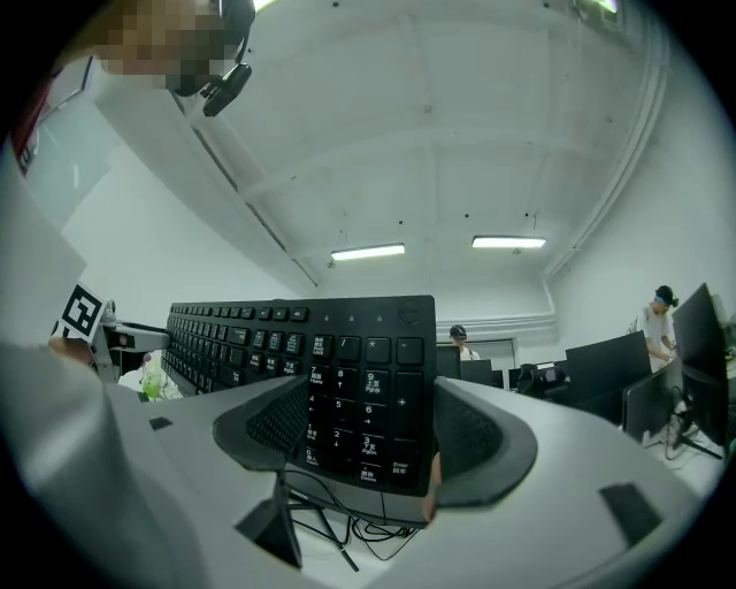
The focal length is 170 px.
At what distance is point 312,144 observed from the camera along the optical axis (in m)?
1.747

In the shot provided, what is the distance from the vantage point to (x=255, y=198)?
247.2cm

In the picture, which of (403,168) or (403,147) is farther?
(403,168)

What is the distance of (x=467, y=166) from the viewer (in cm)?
181.3

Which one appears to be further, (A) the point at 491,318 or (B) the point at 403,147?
(A) the point at 491,318

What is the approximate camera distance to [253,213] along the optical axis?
8.519ft

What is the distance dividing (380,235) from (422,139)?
1.718 m

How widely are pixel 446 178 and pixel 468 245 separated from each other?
4.348ft

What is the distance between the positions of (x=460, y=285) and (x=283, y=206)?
371.0cm

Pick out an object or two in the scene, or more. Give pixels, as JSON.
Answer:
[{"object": "keyboard", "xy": [344, 369]}]

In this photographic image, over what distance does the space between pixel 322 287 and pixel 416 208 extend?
3.031m

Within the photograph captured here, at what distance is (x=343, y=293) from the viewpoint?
4.189 meters

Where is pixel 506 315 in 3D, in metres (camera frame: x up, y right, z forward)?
(-0.404, 2.454, 2.689)

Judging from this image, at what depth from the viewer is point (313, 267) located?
4134 millimetres

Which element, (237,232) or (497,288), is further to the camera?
(497,288)

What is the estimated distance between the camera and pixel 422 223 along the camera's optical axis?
2769 millimetres

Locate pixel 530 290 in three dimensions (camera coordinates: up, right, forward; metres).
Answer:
(0.064, 3.286, 2.854)

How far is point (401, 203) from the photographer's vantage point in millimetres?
2487
